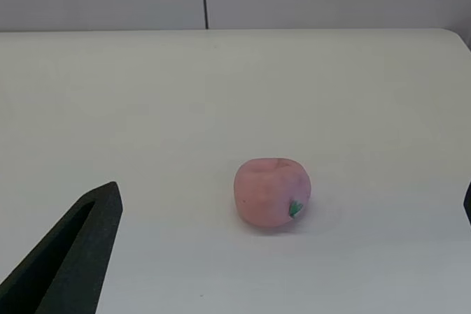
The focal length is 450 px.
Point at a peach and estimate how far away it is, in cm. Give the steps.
Pixel: (273, 187)
Opposite edges: (234, 193), (310, 193)
Apparent size = 310 - 234 = 76 px
Real size ≈ 6.3 cm
Distance = focal length × real size / apparent size = 450 × 6.3 / 76 = 37.3 cm
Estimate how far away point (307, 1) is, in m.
0.65
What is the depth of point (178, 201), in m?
0.42
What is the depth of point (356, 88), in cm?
55.1
